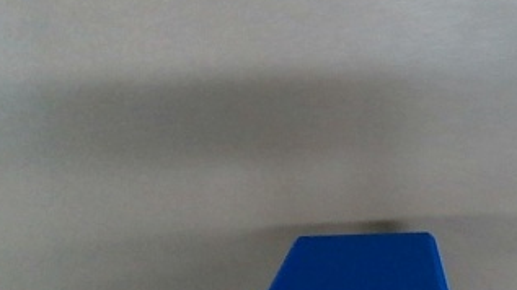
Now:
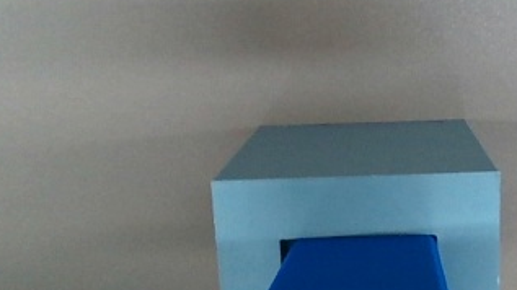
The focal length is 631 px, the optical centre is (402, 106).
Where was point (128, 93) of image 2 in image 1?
out of view
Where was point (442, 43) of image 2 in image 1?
out of view
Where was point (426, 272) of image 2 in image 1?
on the gripper
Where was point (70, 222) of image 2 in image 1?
out of view
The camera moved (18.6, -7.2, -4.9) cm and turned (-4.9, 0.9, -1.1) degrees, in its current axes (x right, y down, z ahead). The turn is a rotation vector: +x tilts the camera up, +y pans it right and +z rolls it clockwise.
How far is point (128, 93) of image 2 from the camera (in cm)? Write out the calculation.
In image 1: out of view, so can't triangulate
Depth by eye ~ 26.6 cm
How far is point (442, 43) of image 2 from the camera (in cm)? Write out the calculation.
In image 1: out of view, so can't triangulate
Depth by eye ~ 26.8 cm
